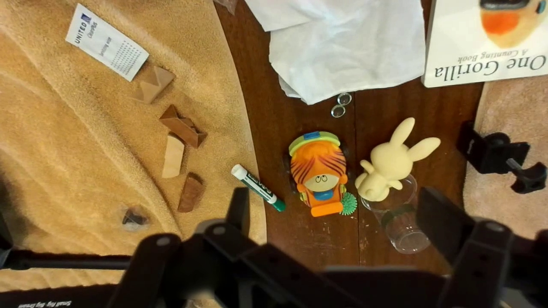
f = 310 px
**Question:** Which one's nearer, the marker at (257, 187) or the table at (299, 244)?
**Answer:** That would be the marker.

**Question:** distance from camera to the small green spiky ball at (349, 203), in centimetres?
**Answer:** About 50.2 centimetres.

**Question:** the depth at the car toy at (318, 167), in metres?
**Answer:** Looks like 0.421 metres.

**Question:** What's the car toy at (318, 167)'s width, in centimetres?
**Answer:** That'd be about 7.3 centimetres.

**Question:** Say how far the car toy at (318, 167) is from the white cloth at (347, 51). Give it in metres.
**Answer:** That's roughly 0.150 metres.

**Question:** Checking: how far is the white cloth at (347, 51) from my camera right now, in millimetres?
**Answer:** 379 millimetres, roughly.

